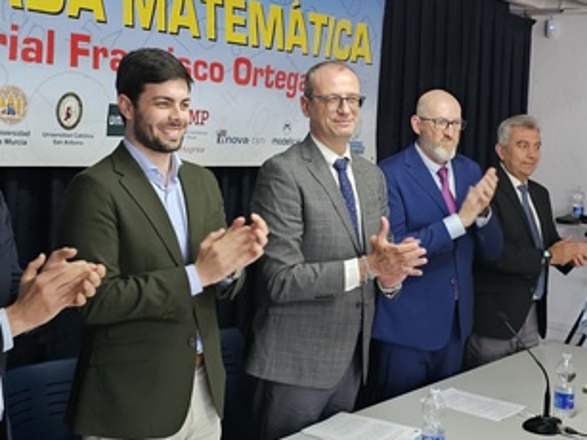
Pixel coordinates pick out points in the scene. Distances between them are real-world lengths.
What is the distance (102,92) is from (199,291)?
1.61m

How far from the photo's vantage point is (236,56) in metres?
3.97

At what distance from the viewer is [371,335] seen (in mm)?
2955

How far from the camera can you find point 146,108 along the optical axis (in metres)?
2.15

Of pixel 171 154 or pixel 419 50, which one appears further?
pixel 419 50

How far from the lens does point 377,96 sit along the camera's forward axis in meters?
4.91

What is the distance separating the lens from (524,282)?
11.0 feet

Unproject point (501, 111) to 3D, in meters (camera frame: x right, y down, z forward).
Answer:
(1.55, -0.81, 6.03)

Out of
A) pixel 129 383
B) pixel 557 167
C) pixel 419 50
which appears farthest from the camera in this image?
pixel 557 167

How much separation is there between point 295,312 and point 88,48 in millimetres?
1543

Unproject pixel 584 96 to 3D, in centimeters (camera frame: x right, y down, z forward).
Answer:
(218, -93, 603)

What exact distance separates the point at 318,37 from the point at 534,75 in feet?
8.59

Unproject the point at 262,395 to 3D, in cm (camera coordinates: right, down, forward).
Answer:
(-9, 54, 260)

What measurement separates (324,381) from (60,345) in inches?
60.0

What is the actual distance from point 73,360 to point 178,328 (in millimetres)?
916

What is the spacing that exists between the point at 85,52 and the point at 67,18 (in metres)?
0.15

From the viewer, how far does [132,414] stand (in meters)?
2.09

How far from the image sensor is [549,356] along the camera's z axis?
11.0 ft

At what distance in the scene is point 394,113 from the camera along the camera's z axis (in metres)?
5.11

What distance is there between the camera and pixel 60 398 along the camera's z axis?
2852 mm

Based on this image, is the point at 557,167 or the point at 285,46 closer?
the point at 285,46

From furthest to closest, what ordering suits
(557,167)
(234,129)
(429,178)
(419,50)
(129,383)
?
(557,167) → (419,50) → (234,129) → (429,178) → (129,383)

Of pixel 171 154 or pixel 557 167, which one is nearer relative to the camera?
pixel 171 154
